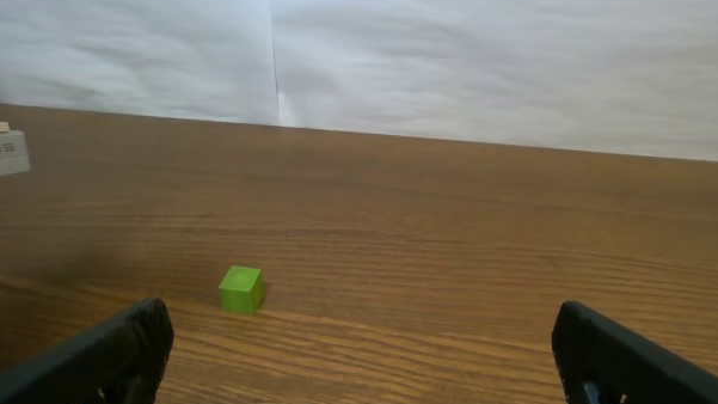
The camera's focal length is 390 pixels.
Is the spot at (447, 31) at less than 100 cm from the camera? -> yep
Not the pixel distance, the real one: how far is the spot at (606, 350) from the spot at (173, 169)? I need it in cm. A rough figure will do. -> 54 cm
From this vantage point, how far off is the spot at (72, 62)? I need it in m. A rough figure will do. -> 0.66 m
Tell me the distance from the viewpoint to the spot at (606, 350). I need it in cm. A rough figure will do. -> 8 cm
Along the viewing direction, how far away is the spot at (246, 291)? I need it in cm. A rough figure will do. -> 30 cm
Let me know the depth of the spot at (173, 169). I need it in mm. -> 526 mm
